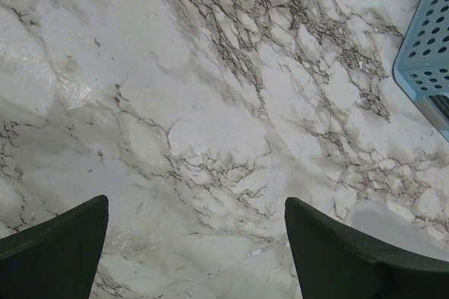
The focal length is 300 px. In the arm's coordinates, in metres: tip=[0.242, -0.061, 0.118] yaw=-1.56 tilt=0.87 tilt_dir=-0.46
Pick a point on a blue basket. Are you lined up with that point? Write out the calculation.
Blue basket: pixel (422, 63)
Spot straight below the gripper: (139, 174)
Error right in the picture ~ 0.325 m
Error up in the picture ~ 0.112 m
Picture right, in the arm's axes = (cos(yaw), sin(yaw)) = (cos(-1.56), sin(-1.56)) = (0.011, -1.000)
Picture up, in the arm's axes = (-sin(yaw), cos(yaw)) = (1.000, 0.011)
Move = error right * picture right + error up * picture up = 0.325 * (0.011, -1.000) + 0.112 * (1.000, 0.011) = (0.116, -0.324) m
New position = tip + move = (0.242, -0.061) + (0.116, -0.324) = (0.358, -0.385) m
Length of the move = sqrt(0.116**2 + (-0.324)**2) = 0.344 m
Lined up (within 0.02 m)? 0.344 >= 0.02, so no
